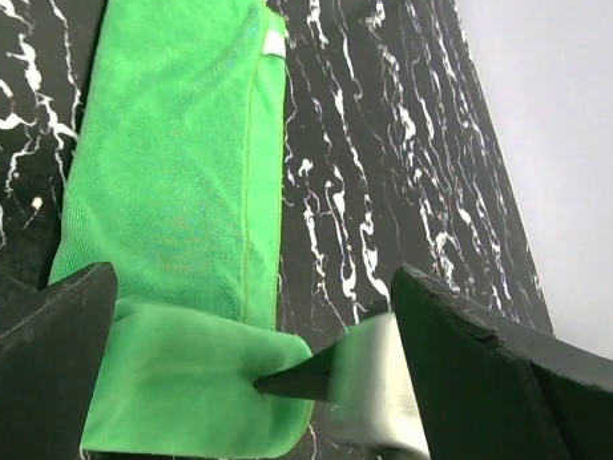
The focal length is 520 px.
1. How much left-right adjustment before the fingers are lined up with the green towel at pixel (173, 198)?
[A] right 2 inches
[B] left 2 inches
[B]
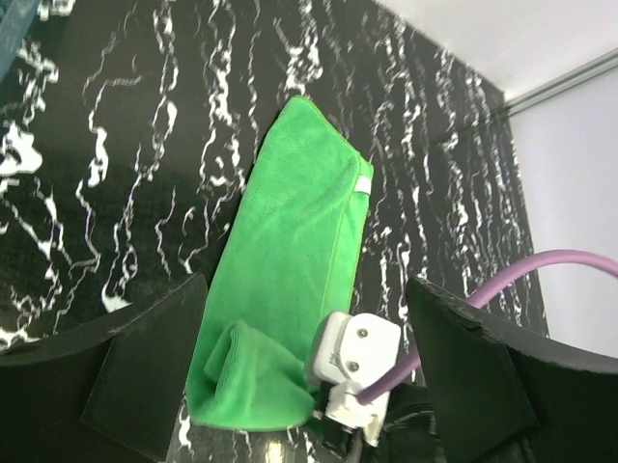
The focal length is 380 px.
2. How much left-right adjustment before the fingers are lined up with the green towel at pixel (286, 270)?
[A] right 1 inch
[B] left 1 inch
[B]
